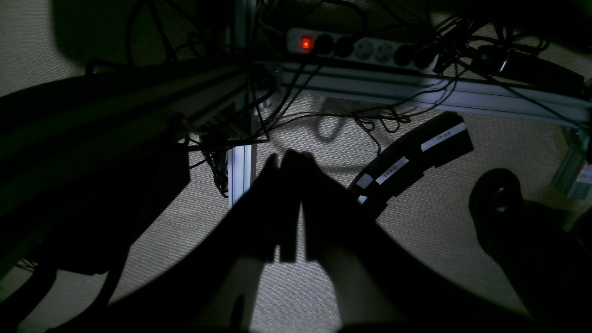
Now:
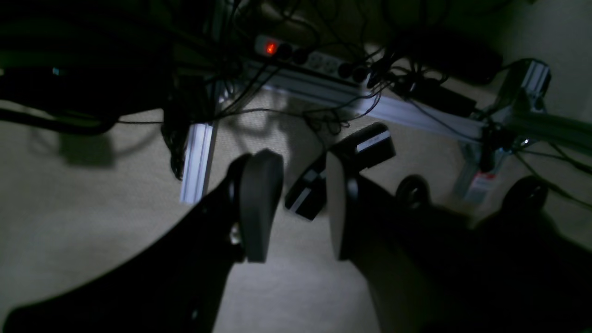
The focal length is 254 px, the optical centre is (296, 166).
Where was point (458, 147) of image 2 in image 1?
[560, 131]
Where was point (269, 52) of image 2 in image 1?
[305, 47]
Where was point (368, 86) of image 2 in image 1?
[435, 70]
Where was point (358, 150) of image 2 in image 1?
[423, 149]
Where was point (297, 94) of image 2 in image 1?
[344, 94]
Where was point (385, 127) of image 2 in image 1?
[460, 119]
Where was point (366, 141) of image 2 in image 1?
[434, 138]
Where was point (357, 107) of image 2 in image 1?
[421, 101]
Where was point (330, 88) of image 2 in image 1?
[385, 80]
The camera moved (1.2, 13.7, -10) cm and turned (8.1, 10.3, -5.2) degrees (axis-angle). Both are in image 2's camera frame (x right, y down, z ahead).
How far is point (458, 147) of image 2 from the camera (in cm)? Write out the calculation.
Same point in image 1: (560, 131)
Lens distortion: small
Without the rotation = (560, 131) rotated by (-8.1, -10.3, 5.2) degrees = (479, 188)
Disparity in y = 188 - 147 = 41 px
Pixels from centre = 188 - 166 = 22 px
Depth = (focal length × move down - pixels from centre × move ahead) / disparity = (254 × 13.7 - 22 × (-10)) / 41 = (3479.8 - (-220)) / 41 = 3699.8 / 41 = 90.2 cm
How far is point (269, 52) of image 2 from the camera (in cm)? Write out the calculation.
Same point in image 1: (305, 47)
Lens distortion: small
Without the rotation = (305, 47) rotated by (-8.1, -10.3, 5.2) degrees = (269, 87)
Disparity in y = 87 - 52 = 35 px
Pixels from centre = 87 - 166 = -79 px
Depth = (focal length × move down - pixels from centre × move ahead) / disparity = (254 × 13.7 - (-79) × (-10)) / 35 = (3479.8 - 790) / 35 = 2689.8 / 35 = 76.9 cm
